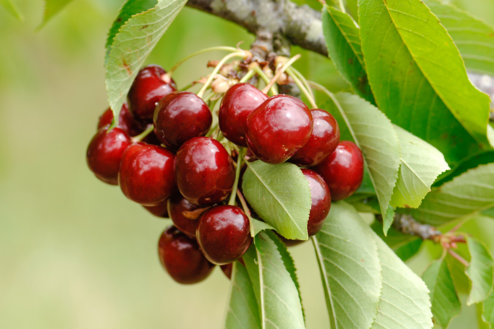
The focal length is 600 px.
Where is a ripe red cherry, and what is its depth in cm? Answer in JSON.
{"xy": [204, 171], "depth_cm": 19.7}
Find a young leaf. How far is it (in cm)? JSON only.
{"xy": [419, 70], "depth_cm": 23.4}
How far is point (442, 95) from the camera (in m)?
0.237
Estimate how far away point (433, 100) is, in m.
0.241
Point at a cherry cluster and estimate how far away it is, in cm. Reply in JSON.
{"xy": [208, 170], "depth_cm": 19.8}
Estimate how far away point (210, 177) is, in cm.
19.8
